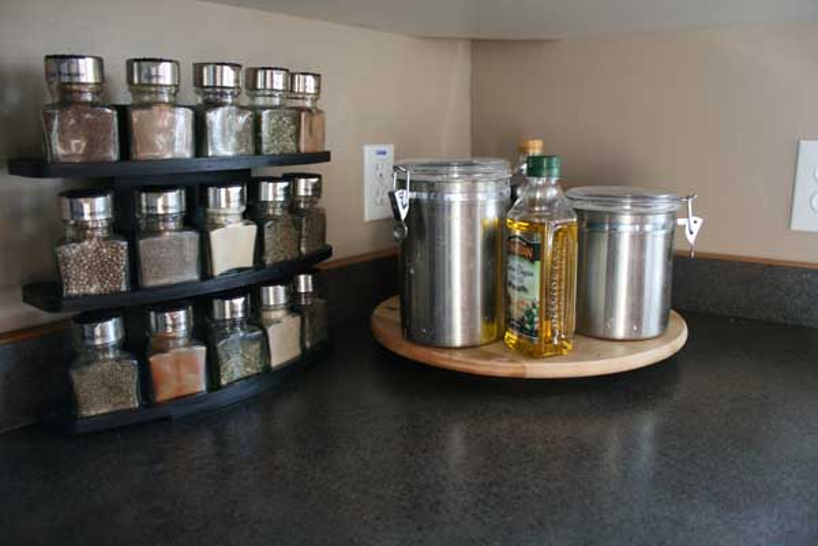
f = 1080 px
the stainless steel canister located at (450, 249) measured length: 21 cm.
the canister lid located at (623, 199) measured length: 13 cm.
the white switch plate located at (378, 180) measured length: 10 cm.
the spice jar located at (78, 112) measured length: 10 cm.
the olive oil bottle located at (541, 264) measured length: 23 cm.
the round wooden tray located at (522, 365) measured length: 34 cm.
